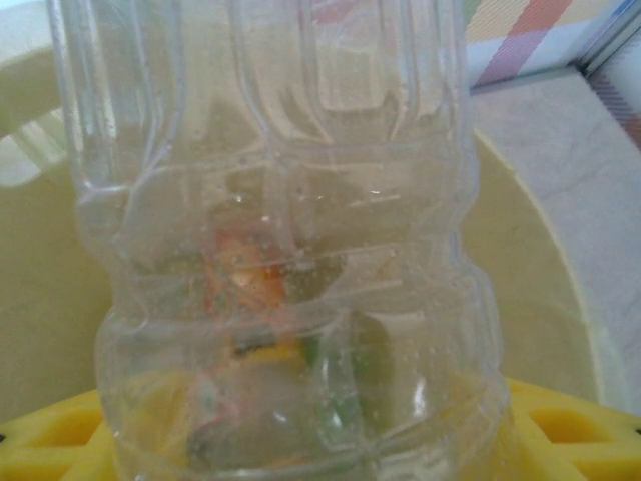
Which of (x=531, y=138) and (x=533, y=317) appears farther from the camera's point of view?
(x=531, y=138)

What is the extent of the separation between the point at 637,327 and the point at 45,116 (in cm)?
63.6

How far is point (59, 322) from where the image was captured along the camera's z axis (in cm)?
21.9

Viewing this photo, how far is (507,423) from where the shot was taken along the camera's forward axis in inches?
2.57

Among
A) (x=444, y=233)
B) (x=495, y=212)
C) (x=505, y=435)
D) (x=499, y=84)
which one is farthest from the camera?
(x=499, y=84)

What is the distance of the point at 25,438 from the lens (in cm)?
6.1

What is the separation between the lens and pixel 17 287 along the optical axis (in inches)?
7.40

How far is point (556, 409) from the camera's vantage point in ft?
0.226

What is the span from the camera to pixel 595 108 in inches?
25.24

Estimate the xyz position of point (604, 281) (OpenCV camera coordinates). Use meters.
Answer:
(0.380, 0.051, 0.510)

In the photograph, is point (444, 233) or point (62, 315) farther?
point (62, 315)

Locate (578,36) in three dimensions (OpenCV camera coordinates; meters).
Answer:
(0.425, -0.331, 0.628)

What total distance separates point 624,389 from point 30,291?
586 millimetres

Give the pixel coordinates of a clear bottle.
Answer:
(290, 250)

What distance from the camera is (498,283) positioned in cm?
17.6

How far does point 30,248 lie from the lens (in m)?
0.192

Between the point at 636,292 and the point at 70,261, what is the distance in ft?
2.080
